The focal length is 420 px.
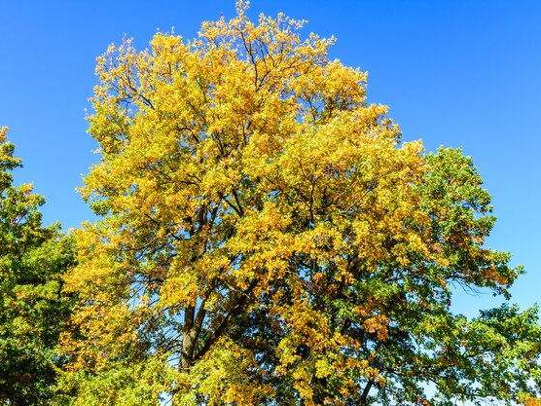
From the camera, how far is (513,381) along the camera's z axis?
1538cm

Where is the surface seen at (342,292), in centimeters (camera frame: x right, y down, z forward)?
(276, 341, 1601)

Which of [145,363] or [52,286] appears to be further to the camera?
[52,286]

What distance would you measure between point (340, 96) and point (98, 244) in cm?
1286

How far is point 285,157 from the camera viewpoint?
485 inches

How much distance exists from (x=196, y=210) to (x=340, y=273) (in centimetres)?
592

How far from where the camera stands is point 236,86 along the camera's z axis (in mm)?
15161

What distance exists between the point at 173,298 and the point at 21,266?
13000 millimetres

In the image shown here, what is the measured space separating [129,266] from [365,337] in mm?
10316

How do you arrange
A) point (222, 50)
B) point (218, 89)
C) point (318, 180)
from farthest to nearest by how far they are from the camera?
point (222, 50) → point (218, 89) → point (318, 180)

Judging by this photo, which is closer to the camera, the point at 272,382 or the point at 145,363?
the point at 145,363

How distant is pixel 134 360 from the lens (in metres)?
15.3

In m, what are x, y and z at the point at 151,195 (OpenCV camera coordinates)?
(-3.84, -0.25, 13.68)

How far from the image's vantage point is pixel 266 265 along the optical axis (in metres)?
12.2

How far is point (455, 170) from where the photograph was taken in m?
20.1

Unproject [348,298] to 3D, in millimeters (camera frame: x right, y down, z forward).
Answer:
(2960, 3599, 15872)

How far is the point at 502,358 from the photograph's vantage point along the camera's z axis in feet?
50.5

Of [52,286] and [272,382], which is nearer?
[272,382]

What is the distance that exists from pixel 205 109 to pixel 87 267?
7084mm

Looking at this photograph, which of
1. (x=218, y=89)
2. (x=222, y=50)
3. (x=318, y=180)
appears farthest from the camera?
(x=222, y=50)

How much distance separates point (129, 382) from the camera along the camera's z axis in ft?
42.4

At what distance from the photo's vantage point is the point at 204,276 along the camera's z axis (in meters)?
13.7

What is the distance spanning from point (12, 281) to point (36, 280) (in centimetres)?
391
